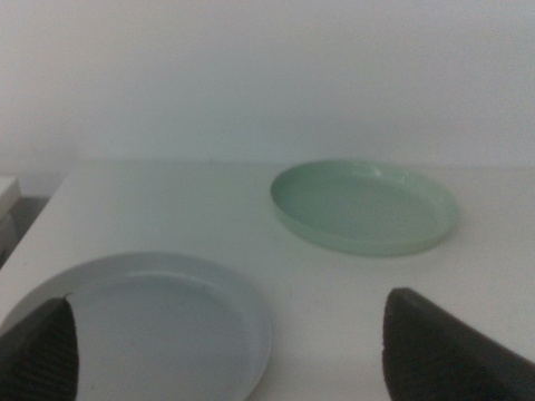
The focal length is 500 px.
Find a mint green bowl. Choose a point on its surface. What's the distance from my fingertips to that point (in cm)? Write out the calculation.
Where the fingertips would meet: at (230, 332), depth ≈ 11.9 cm
Mint green bowl: at (366, 207), depth ≈ 56.9 cm
Ahead = object depth - fingertip depth = 56.9 - 11.9 = 45.0 cm
Right of the fingertips ≈ 16.7 cm
Down from the fingertips ≈ -2.3 cm
Total distance = √(ahead² + right² + down²) = √(45.0² + 16.7² + (-2.3)²) = 48.1 cm
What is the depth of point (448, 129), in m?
0.637
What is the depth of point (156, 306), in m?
0.402
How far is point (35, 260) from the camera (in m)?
0.463
